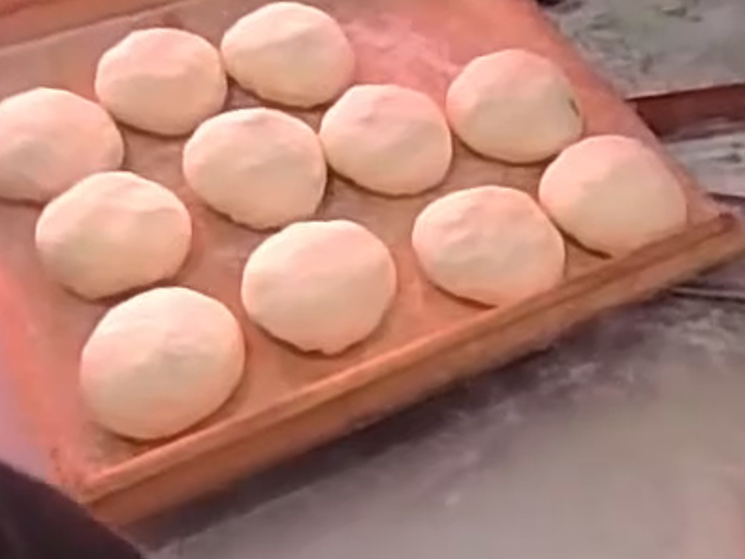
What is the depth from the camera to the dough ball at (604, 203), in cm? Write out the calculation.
Edges: (537, 198), (687, 198)
Real span parallel to the image plane ~ 8.3 cm
Span in the image = 687 - 537 = 150 px
Focal length ~ 1180 px
Distance from the camera = focal length * real span / span in the image = 1180 * 8.3 / 150 = 65.3 cm
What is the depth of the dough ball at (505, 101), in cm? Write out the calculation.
Edges: (445, 113), (581, 113)
Real span parallel to the image plane ~ 8.3 cm
Span in the image = 581 - 445 = 136 px
Distance from the camera = focal length * real span / span in the image = 1180 * 8.3 / 136 = 72.0 cm
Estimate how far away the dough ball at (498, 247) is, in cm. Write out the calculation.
Edges: (411, 247), (565, 247)
Real span parallel to the image plane ~ 8.4 cm
Span in the image = 565 - 411 = 154 px
Distance from the camera = focal length * real span / span in the image = 1180 * 8.4 / 154 = 64.4 cm
